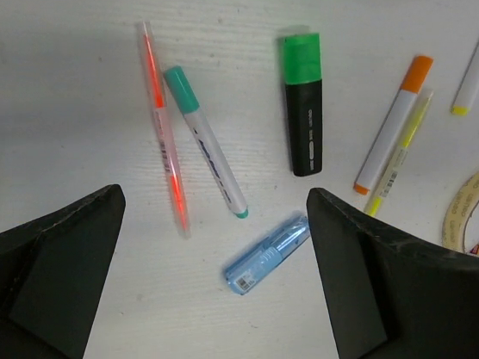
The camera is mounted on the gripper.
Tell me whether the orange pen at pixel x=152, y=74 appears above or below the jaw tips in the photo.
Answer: above
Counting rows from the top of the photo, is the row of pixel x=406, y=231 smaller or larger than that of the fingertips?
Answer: larger
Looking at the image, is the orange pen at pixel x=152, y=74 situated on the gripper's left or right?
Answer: left
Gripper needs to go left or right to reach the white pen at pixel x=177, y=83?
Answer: left
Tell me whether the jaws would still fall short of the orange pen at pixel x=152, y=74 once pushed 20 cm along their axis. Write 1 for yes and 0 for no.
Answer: 0
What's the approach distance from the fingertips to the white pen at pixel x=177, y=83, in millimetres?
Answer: about 96 mm
